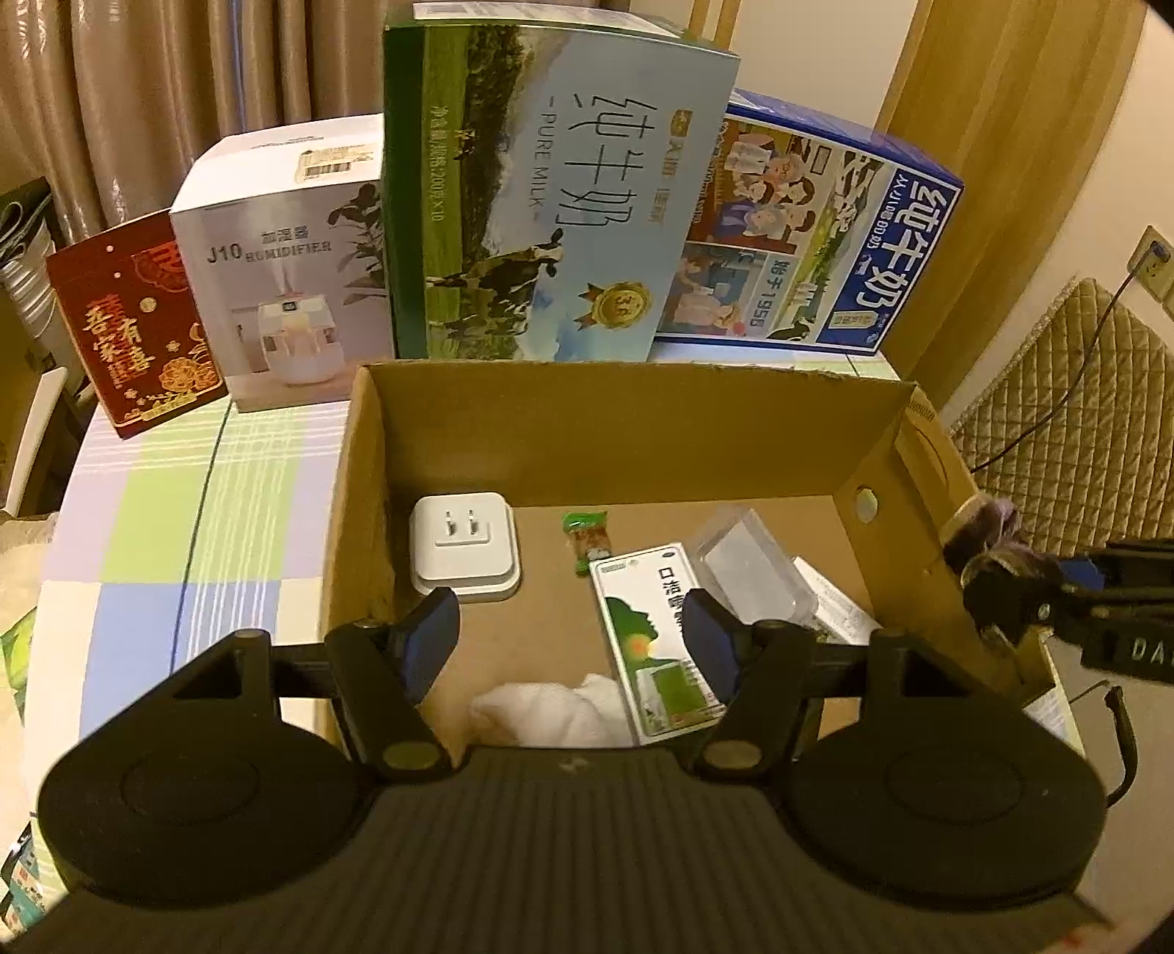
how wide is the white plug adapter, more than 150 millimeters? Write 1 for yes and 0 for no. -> 0
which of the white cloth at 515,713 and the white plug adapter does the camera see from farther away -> The white plug adapter.
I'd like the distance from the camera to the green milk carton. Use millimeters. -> 274 millimeters.
